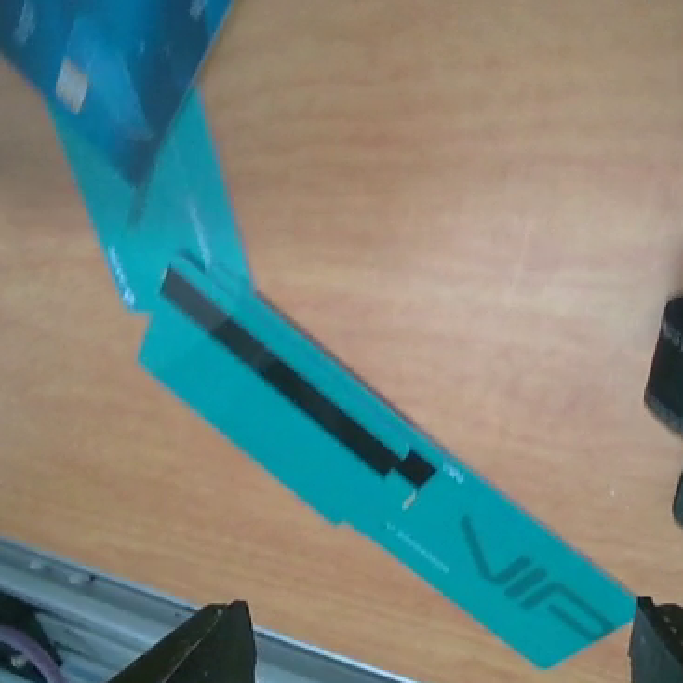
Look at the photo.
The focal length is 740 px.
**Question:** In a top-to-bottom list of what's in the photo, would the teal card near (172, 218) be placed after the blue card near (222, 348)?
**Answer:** no

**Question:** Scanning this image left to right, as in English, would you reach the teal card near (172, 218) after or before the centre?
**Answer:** before

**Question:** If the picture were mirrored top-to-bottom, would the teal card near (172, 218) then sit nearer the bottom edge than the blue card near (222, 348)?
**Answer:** yes

